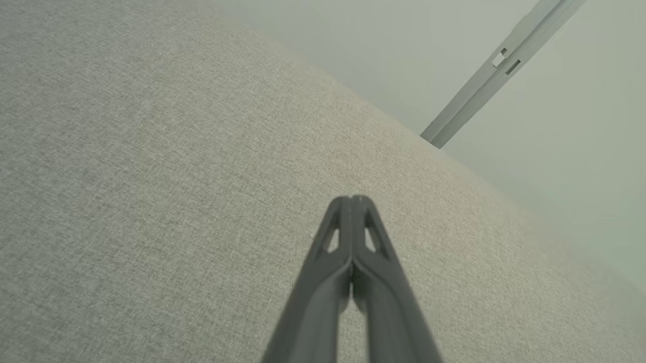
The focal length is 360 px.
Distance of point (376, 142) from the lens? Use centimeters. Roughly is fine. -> Approximately 39 centimeters
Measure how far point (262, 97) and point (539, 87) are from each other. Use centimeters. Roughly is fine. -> Approximately 65 centimeters
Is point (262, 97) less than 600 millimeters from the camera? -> Yes
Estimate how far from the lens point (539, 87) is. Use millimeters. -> Approximately 721 millimeters
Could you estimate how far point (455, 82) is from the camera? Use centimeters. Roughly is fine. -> Approximately 74 centimeters
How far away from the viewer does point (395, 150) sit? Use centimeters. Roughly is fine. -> Approximately 40 centimeters
